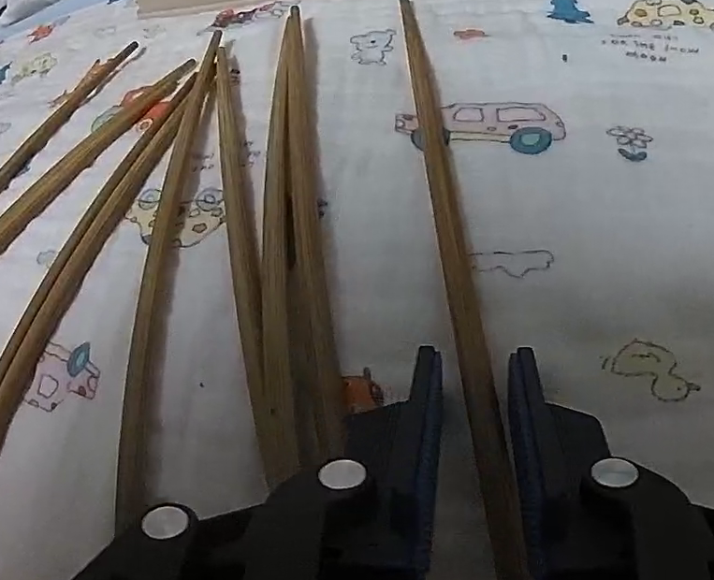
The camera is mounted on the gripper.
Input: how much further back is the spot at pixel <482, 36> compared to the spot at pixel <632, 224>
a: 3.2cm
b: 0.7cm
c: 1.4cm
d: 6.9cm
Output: d
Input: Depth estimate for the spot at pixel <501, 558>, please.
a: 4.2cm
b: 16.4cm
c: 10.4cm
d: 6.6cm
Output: c
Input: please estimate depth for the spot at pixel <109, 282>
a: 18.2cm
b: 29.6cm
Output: a
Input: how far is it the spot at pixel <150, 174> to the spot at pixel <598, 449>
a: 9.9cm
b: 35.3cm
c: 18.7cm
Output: c
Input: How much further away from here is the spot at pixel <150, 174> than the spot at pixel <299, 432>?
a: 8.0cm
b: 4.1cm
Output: a
